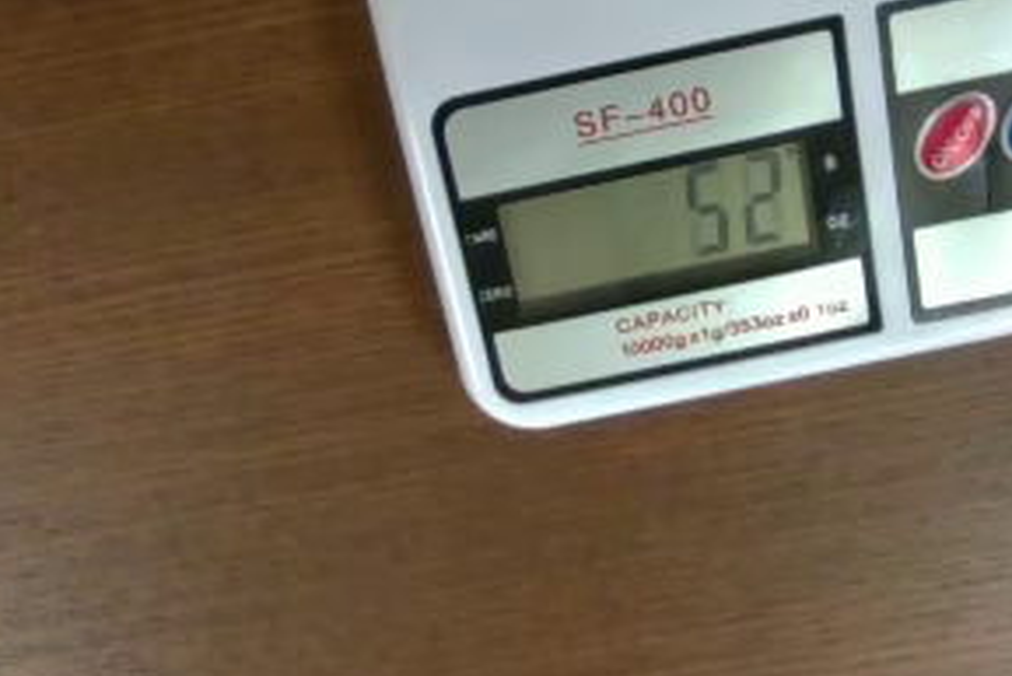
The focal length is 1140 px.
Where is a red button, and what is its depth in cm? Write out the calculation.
Pixel: (961, 124)
Edges: (920, 171), (990, 102)
Size in pixels = √((990 - 920)² + (171 - 102)²) = 98 px
Actual size ≈ 1.6 cm
Depth = focal length × actual size / size in pixels = 1140 × 1.6 / 98 = 18.6 cm
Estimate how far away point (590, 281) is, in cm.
19.6
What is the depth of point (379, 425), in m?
0.22
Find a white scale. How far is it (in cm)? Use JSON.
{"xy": [859, 117], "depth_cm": 18.8}
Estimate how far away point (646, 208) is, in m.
0.19
